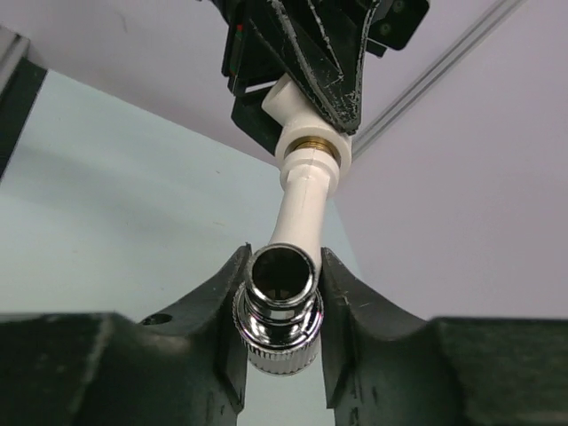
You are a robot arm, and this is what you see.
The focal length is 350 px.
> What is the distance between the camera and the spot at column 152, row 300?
Around 45.8 centimeters
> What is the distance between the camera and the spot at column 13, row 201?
Around 42.1 centimeters
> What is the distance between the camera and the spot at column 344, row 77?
Around 16.8 centimeters
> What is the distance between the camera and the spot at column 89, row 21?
Around 59.4 centimeters
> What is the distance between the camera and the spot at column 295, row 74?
Around 17.1 centimeters
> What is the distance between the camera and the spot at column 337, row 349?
Around 4.4 centimeters
